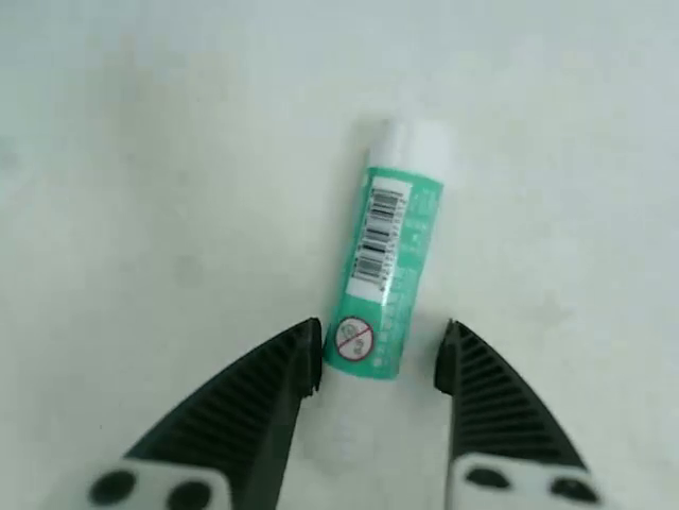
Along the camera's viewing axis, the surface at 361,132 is 14.4 cm out.
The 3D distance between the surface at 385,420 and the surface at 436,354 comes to 2.5 cm.
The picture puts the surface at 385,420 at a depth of 14.3 cm.
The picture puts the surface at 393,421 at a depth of 14.3 cm.
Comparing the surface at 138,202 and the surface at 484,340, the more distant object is the surface at 138,202.
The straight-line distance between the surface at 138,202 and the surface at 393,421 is 10.8 cm.
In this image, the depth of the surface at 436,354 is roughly 14.0 cm.
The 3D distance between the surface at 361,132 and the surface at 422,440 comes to 9.3 cm.
